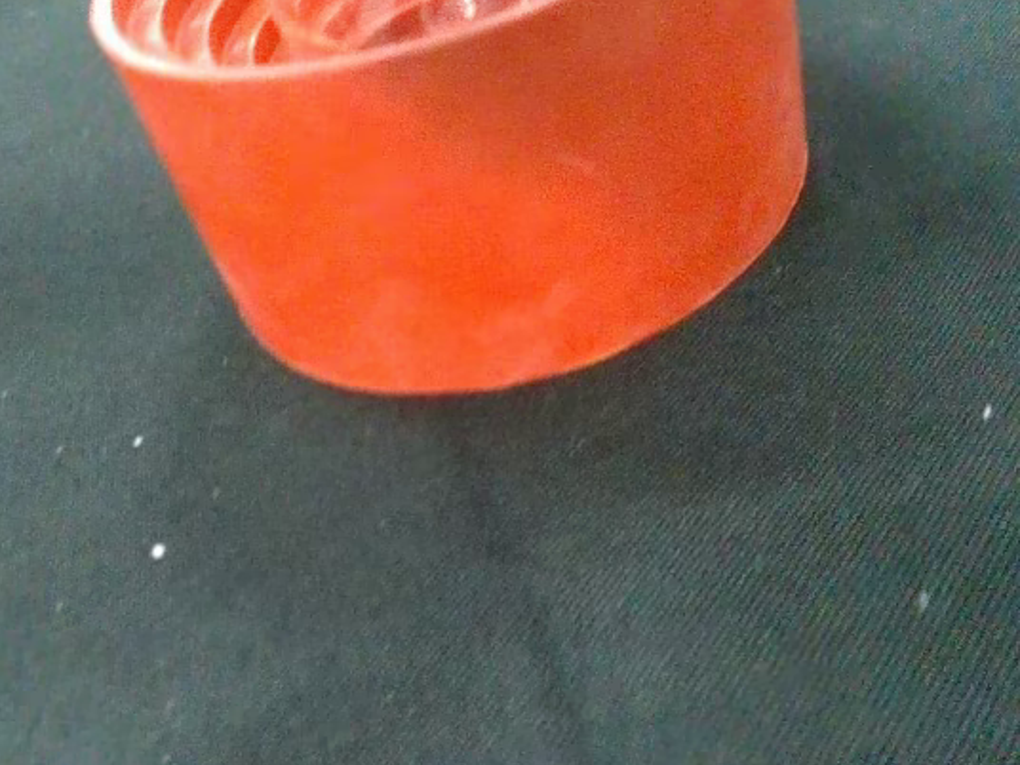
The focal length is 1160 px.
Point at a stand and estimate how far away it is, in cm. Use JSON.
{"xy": [486, 185], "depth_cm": 13.5}
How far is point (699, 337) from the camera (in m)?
0.151
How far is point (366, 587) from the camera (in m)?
0.136
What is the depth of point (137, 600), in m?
0.145
